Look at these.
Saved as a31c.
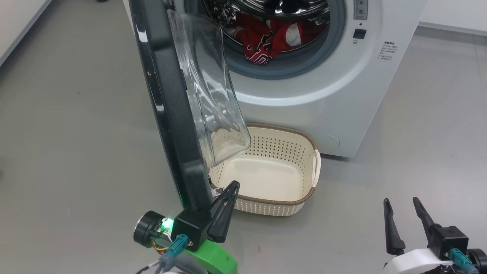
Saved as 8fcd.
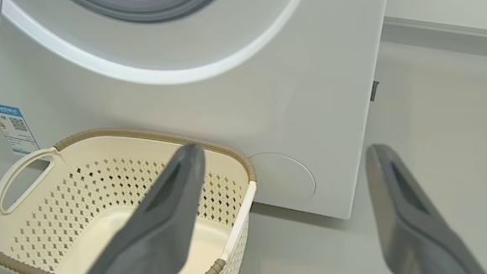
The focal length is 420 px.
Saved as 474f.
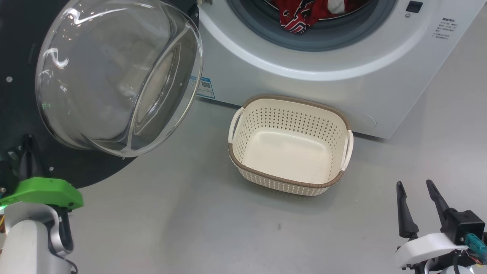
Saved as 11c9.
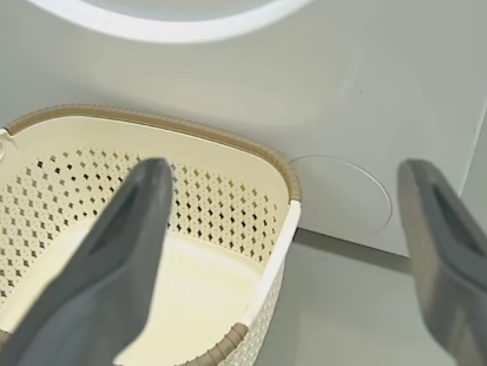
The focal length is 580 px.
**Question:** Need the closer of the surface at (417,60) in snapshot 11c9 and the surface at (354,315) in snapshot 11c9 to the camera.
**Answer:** surface at (417,60) in snapshot 11c9

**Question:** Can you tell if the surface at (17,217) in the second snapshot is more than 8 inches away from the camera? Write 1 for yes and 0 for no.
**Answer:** 1

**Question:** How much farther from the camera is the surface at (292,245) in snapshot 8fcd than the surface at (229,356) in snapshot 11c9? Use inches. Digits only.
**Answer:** 8.5

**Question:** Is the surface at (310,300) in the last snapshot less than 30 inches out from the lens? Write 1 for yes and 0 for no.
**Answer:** 1

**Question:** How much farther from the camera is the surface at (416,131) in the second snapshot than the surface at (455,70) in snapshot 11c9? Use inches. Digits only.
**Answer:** 15.1

